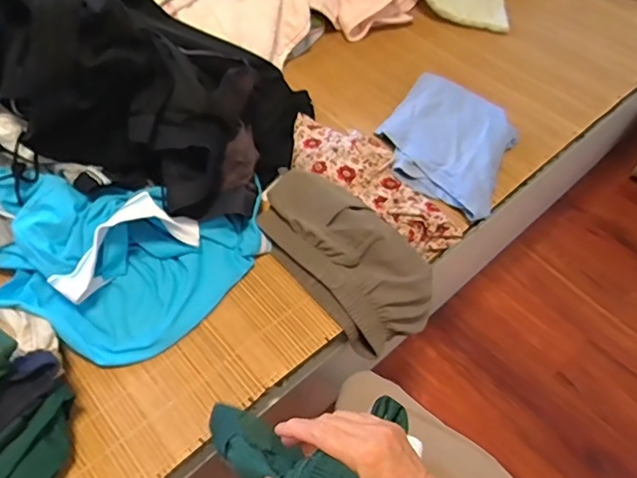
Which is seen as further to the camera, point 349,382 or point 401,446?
point 349,382

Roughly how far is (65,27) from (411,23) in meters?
0.820

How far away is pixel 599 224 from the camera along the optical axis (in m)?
1.482

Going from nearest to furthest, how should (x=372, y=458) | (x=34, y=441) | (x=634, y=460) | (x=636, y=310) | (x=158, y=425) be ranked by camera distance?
(x=372, y=458), (x=34, y=441), (x=158, y=425), (x=634, y=460), (x=636, y=310)

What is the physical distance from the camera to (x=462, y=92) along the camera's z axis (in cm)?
102.3

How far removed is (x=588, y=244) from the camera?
1.437 m

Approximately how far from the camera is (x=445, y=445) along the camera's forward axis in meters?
0.584

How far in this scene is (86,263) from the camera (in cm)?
69.5

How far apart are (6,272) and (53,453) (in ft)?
0.950

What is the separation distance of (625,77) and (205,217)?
37.92 inches

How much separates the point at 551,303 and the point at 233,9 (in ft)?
3.309

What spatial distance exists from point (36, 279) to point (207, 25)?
52.4 centimetres

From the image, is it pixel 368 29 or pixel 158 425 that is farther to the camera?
pixel 368 29

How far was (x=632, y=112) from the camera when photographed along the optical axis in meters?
1.737

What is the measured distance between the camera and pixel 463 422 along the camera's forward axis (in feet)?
3.655

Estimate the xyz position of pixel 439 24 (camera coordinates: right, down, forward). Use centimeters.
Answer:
(27.1, -48.7, 119.5)

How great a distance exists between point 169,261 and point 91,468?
0.985 ft

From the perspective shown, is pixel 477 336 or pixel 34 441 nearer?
pixel 34 441

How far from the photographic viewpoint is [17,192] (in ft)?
2.298

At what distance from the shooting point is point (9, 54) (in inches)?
25.49

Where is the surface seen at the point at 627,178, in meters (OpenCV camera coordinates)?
(0.897, -0.175, 1.578)

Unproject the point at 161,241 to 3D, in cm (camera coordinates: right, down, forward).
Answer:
(-24.4, 0.5, 77.5)

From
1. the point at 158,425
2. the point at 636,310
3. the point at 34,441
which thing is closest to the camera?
the point at 34,441
